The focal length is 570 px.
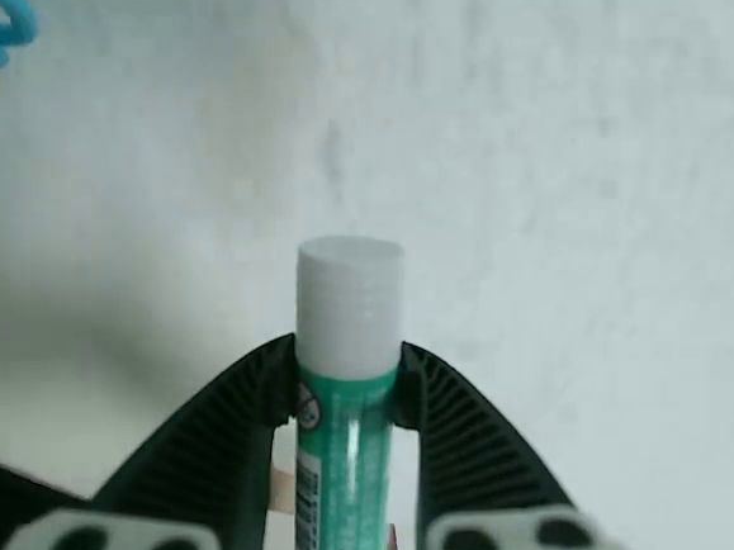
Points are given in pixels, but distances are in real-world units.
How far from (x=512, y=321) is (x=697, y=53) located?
114 mm

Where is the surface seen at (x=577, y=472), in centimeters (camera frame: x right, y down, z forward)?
(9.4, 8.8, 25.5)

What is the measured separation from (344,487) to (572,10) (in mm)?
167

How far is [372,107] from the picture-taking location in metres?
0.20

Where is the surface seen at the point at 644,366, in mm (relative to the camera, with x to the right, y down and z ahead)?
(115, 38, 237)

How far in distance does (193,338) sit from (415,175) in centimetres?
11.1

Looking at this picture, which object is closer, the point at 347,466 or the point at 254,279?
the point at 347,466

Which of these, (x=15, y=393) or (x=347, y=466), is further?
(x=15, y=393)

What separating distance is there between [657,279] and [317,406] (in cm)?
16.4

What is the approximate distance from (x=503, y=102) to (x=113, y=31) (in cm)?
13.6

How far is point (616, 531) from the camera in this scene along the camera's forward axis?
0.27 meters

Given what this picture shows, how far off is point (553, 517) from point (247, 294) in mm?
167

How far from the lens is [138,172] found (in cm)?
21.1

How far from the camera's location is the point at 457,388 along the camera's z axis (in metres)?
0.11

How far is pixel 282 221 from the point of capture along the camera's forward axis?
0.711ft

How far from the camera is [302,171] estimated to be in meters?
0.21

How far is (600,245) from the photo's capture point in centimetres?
22.0

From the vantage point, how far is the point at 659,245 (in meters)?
0.22

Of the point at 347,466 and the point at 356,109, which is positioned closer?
the point at 347,466

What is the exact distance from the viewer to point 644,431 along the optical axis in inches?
9.78

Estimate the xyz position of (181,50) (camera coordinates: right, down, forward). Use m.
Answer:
(-0.063, -0.077, 0.197)
